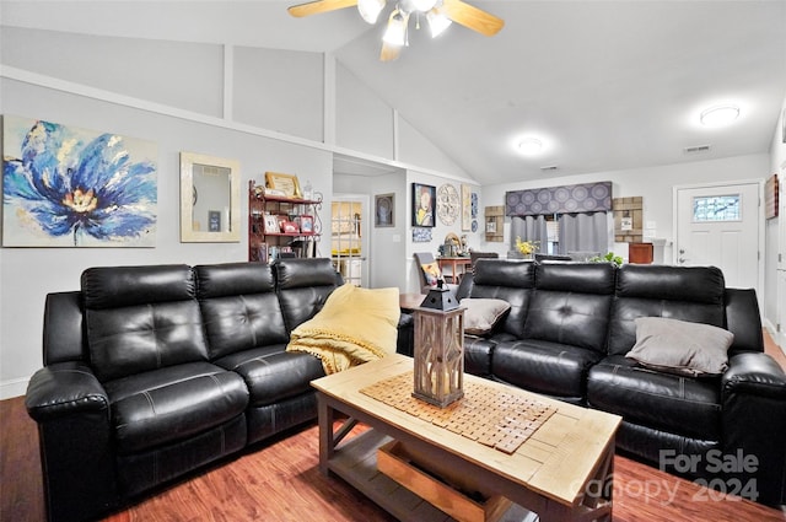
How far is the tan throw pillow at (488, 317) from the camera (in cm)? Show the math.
Edges: (460, 304), (510, 304)
True size ≈ 37.2 cm
Size in pixels = 510 - 460 = 50 px
Focal length ≈ 370 px
Depth = focal length × true size / size in pixels = 370 × 37.2 / 50 = 275.3 cm
